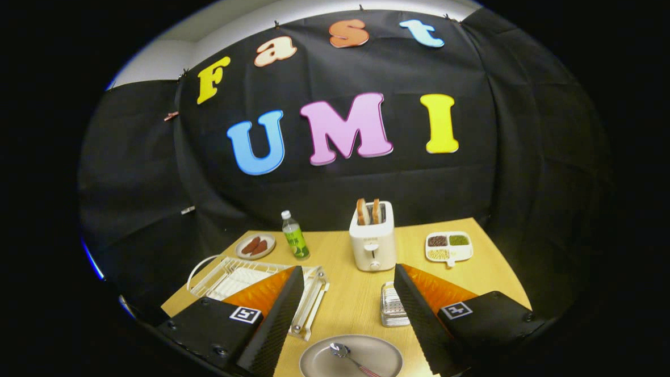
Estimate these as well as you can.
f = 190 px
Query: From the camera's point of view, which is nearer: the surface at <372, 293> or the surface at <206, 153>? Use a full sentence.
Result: Between the surface at <372, 293> and the surface at <206, 153>, the lens is nearest to the surface at <372, 293>.
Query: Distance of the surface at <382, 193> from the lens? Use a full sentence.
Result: In camera coordinates, the surface at <382, 193> has a depth of 789 mm.
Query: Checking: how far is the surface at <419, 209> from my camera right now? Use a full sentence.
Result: Measured from the camera, the surface at <419, 209> is 793 mm away.
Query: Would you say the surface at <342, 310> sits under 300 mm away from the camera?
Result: no
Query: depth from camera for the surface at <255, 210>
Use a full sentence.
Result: The photo places the surface at <255, 210> at a depth of 910 mm.
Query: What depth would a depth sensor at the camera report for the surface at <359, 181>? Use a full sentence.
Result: The surface at <359, 181> lies at roughly 783 mm from the camera.
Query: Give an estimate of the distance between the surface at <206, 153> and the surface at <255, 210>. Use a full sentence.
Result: The surface at <255, 210> lies at a distance from the surface at <206, 153> of about 476 mm.
